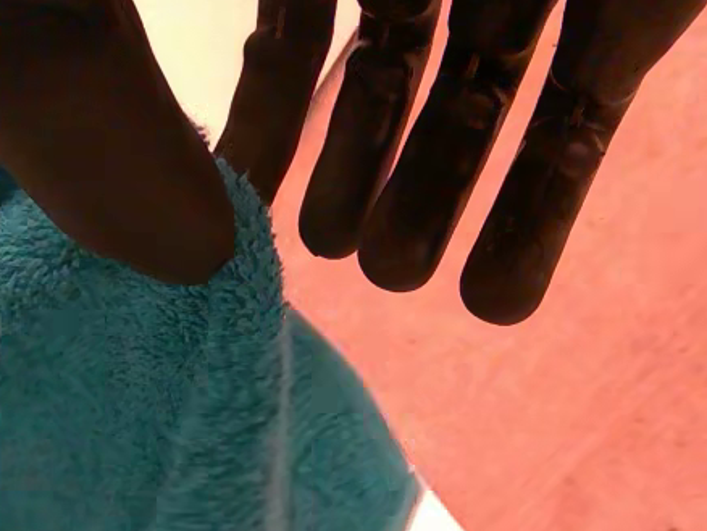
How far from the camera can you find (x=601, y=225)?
63.8 centimetres

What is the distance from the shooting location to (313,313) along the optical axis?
2.756 feet

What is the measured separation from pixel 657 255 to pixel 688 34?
211 mm

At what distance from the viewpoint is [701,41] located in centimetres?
61.9

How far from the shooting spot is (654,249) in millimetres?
604

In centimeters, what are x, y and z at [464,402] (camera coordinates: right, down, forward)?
(11.7, 14.7, 68.3)

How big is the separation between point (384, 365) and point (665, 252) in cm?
31.9

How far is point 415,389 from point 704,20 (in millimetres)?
456

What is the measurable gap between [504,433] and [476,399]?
4.6 cm

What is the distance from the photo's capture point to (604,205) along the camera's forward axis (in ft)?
2.100

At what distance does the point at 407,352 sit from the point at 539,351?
156 mm

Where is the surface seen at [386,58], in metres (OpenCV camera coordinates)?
(0.007, -0.045, 0.142)

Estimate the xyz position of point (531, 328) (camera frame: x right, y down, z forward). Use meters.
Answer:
(0.180, 0.065, 0.657)

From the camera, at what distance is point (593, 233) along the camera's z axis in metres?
0.641

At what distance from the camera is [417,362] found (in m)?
0.729

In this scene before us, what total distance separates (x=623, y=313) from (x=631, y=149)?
15.9cm

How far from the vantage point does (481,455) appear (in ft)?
2.164

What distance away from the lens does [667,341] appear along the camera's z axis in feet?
1.904
